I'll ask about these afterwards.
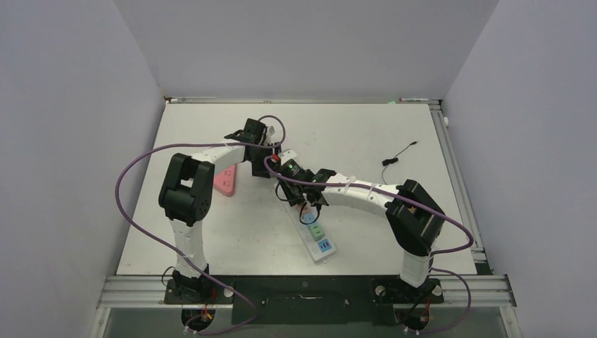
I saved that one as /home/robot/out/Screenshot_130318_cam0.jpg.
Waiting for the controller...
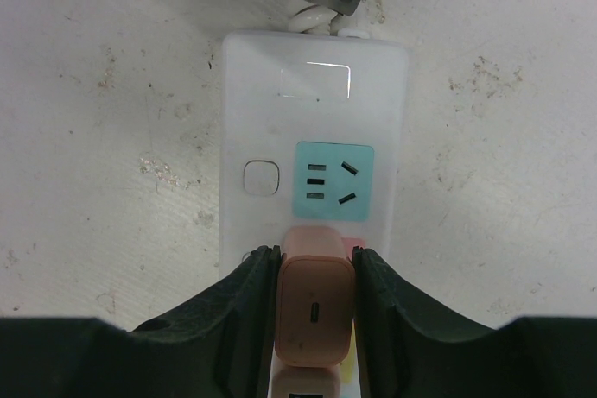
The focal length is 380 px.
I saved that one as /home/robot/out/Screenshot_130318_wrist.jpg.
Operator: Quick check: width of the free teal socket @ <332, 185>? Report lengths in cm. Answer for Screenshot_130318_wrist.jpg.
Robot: 3.4 centimetres
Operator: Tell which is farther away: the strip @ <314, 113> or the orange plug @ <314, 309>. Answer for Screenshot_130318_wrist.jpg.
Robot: the strip
